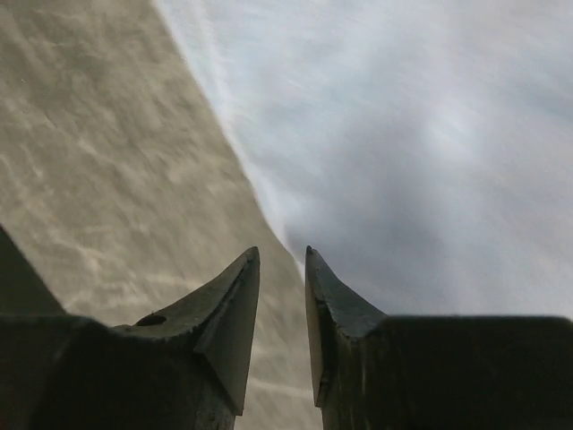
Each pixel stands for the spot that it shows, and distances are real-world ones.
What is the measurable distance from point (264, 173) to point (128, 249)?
10.4 centimetres

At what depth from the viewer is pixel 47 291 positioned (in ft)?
0.800

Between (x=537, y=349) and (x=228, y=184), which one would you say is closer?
(x=537, y=349)

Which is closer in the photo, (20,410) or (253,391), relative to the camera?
(20,410)

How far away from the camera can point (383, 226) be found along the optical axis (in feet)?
0.573

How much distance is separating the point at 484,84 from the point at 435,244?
75 millimetres

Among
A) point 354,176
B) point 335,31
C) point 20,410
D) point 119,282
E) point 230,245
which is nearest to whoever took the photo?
point 20,410

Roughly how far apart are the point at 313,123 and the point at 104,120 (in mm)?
108

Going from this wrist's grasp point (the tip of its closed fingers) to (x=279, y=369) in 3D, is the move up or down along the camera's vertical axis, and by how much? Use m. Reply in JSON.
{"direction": "down", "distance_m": 0.087}

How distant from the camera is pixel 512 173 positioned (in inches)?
5.74

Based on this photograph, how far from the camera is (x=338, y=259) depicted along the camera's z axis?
0.189 m

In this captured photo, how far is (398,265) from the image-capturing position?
18.3cm

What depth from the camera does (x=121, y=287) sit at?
230 mm

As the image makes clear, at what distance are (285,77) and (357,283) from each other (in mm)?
113

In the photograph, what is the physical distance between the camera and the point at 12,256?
234 millimetres

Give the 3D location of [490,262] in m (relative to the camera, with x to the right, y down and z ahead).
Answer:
(0.094, 0.024, 0.167)

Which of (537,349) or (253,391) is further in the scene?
(253,391)

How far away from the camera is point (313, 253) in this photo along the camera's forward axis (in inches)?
5.44

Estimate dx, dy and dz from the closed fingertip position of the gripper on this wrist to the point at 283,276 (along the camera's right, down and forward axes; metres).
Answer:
(-0.001, 0.018, 0.052)

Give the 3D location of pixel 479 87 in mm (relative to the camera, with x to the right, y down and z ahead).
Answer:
(71, -48, 134)

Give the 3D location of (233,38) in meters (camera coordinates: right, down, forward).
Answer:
(-0.025, -0.073, 0.146)

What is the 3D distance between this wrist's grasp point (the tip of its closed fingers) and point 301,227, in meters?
0.038

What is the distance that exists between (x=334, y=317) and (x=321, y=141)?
98 mm

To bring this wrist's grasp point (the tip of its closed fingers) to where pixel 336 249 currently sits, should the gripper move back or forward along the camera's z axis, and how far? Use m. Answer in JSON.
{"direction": "forward", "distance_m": 0.037}

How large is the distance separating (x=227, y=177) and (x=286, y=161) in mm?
33

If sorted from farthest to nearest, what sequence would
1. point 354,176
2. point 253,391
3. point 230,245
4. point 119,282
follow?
point 253,391
point 119,282
point 230,245
point 354,176

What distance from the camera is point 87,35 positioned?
0.160 m
